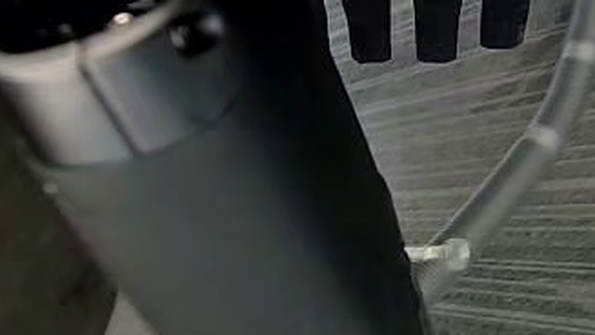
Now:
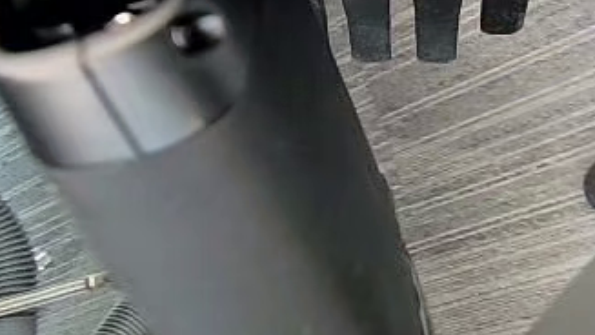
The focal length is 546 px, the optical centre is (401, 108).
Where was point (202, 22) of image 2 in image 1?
on the gripper
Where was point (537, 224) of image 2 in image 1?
out of view
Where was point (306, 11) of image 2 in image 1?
on the gripper
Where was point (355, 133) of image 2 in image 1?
on the gripper
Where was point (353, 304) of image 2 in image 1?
on the gripper
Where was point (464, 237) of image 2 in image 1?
out of view
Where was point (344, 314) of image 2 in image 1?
on the gripper
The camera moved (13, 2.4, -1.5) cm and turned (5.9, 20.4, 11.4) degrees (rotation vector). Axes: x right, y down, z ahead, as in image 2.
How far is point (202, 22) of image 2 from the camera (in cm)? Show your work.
Match in image 1: it moves with the camera, so can't triangulate
Depth by eye: about 4.6 cm
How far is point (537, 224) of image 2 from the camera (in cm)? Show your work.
Match in image 1: out of view, so can't triangulate
Depth by eye: about 61.5 cm
